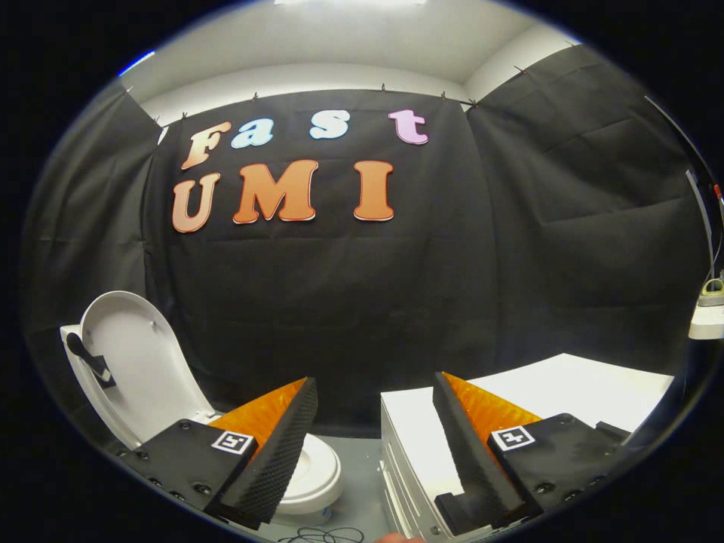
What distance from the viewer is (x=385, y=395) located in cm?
47.2

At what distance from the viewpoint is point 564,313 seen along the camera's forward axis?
728 mm

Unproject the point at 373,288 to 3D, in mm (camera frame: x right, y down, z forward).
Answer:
(54, 91, 1139)

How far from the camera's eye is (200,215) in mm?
1138

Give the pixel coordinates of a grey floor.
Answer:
(361, 483)

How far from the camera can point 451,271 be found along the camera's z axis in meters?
1.132

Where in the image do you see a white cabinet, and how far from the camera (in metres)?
(414, 446), 0.266 metres

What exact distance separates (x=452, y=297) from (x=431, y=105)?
1.403 m

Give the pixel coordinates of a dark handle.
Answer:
(90, 359)

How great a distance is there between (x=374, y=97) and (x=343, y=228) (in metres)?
1.070

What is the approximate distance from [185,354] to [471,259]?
5.970 ft

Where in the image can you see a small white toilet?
(316, 472)

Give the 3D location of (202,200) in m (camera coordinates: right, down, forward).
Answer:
(-0.943, -0.474, 1.138)

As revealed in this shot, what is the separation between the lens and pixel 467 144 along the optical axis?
44.63 inches

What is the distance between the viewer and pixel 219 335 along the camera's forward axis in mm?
1141

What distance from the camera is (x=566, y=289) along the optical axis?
2.374 ft

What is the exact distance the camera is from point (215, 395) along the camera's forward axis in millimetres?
1158

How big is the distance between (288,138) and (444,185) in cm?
93.3
